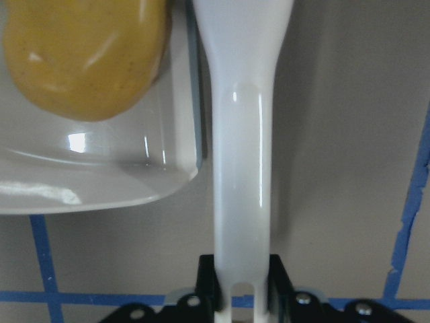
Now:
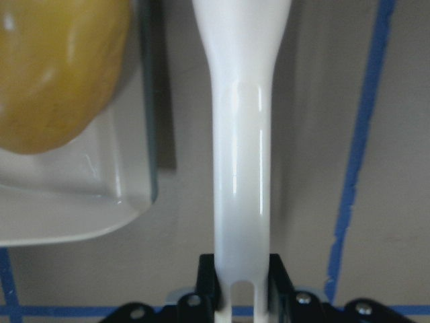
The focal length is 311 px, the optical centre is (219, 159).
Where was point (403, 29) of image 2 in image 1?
out of view
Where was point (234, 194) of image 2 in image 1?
moved
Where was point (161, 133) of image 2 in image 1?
hidden
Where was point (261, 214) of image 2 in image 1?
moved
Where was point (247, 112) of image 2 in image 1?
moved
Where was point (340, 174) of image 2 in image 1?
out of view
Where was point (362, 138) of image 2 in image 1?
out of view
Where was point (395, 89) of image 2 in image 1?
out of view
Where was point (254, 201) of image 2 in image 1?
moved
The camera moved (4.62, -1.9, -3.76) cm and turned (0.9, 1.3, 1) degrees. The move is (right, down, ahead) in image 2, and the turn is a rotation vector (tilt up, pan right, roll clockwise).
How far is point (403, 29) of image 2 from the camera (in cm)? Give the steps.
In image 1: out of view, so can't triangulate
Depth ≈ 19.5 cm
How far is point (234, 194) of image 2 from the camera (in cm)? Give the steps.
In image 1: it moved, so can't triangulate
Depth ≈ 13.5 cm
